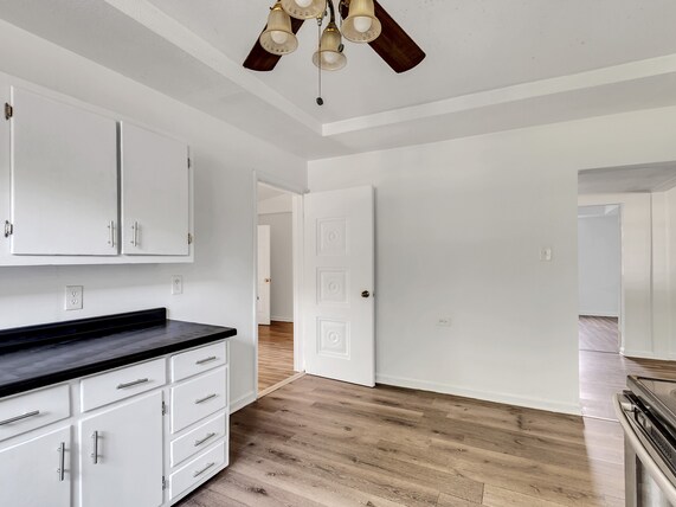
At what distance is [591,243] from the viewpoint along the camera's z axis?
321 inches

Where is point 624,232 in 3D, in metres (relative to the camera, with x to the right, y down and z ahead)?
(3.83, -0.28, 4.89)

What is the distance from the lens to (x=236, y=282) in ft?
9.49

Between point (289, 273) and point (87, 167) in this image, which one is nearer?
point (87, 167)

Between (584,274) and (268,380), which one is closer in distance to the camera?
(268,380)

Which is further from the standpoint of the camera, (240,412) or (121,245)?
(240,412)

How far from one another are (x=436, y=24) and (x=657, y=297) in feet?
15.8

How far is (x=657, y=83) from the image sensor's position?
2.35 m

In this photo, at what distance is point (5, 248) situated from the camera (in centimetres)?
135

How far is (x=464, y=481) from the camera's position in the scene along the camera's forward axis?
2045mm

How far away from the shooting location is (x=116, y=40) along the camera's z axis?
1.73 meters

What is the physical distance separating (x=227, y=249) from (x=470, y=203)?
86.9 inches

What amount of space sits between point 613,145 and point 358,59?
7.16ft

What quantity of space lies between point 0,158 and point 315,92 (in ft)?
6.24

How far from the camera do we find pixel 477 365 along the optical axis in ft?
10.7

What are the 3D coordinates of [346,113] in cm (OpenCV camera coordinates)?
(6, -118, 296)

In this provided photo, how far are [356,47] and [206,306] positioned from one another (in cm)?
202

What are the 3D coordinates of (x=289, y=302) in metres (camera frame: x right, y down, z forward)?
(-0.97, 0.97, 6.90)

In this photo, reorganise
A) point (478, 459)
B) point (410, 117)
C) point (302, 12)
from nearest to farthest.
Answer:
1. point (302, 12)
2. point (478, 459)
3. point (410, 117)

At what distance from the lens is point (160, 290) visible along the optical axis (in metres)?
2.25

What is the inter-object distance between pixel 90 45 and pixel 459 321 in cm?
334

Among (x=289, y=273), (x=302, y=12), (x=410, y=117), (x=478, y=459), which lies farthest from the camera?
(x=289, y=273)

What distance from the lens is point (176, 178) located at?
2.07m
